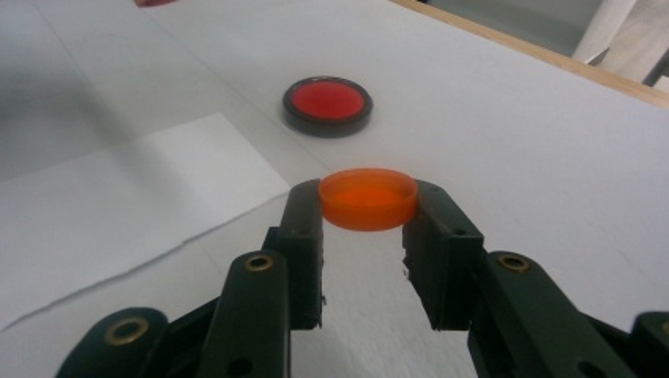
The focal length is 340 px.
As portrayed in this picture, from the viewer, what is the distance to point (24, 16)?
355 millimetres

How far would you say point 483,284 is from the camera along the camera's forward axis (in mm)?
67

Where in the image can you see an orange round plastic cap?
(366, 197)

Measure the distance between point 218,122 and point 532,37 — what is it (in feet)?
5.321

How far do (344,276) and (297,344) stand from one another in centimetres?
3.9

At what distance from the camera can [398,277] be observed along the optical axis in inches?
6.76

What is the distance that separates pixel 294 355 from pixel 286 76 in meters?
0.240

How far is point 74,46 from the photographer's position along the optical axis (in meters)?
0.322

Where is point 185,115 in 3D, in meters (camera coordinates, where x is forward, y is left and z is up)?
(0.257, 0.112, 0.055)

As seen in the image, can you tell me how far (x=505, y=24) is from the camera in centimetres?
150.1

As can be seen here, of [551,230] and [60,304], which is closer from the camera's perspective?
[60,304]

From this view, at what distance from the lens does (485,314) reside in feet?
0.223

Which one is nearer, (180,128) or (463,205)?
(463,205)

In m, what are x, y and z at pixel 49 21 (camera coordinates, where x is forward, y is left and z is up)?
(0.354, 0.295, 0.174)

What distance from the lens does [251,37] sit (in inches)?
14.25

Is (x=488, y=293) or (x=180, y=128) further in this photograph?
(x=180, y=128)

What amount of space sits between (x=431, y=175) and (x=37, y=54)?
14.11 inches

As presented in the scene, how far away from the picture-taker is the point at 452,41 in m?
0.389
